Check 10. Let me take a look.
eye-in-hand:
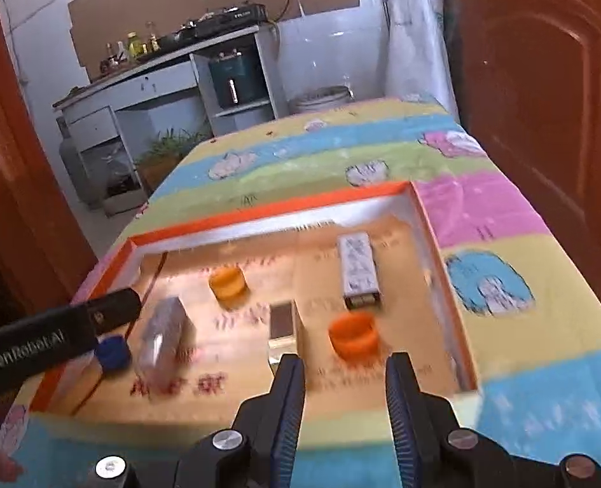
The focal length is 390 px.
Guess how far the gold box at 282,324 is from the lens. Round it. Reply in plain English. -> Estimated at 0.24 metres.
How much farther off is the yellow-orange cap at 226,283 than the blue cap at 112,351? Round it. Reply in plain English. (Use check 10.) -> The yellow-orange cap at 226,283 is 0.04 metres farther back.
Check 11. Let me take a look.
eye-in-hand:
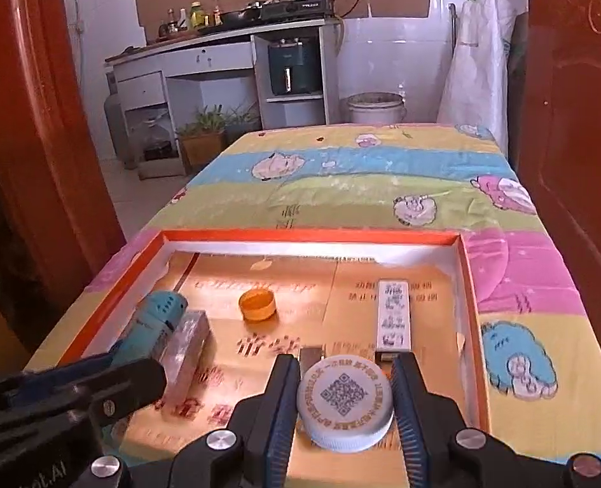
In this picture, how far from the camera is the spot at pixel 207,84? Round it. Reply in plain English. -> That's 2.06 metres.
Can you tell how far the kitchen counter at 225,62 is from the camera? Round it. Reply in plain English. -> It's 1.72 metres away.
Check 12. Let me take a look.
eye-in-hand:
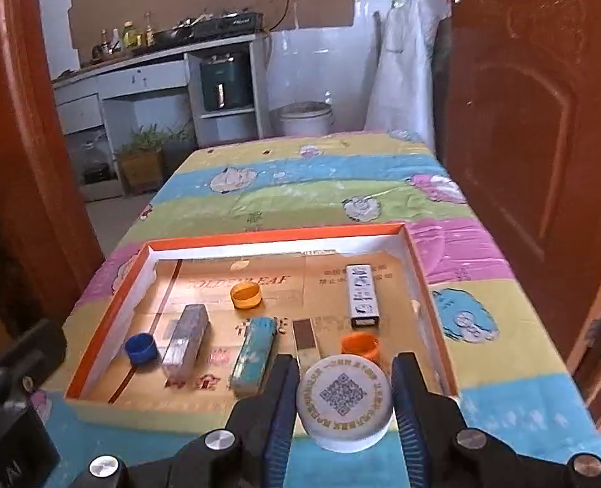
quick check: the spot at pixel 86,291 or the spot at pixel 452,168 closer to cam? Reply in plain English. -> The spot at pixel 86,291 is closer to the camera.
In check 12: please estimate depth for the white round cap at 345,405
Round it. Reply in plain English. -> That's 0.11 metres.
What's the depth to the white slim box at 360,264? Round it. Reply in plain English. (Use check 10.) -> Around 0.29 metres.
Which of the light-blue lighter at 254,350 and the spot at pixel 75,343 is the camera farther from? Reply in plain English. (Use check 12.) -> The spot at pixel 75,343 lies farther out.
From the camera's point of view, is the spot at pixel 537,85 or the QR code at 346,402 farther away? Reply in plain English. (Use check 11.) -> The spot at pixel 537,85, by depth.
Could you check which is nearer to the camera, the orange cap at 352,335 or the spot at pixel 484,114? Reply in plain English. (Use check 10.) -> The orange cap at 352,335 is nearer.
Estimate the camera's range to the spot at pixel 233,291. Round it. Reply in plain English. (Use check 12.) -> Roughly 0.38 metres from the viewpoint.
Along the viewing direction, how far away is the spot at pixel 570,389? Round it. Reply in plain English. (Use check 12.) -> Its depth is about 0.24 metres.
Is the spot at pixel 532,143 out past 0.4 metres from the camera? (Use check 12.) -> yes
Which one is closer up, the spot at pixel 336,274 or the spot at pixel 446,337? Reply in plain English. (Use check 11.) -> Pretty sure it's the spot at pixel 446,337.
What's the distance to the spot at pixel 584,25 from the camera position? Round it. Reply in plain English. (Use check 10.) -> The camera is 0.45 metres from the spot at pixel 584,25.
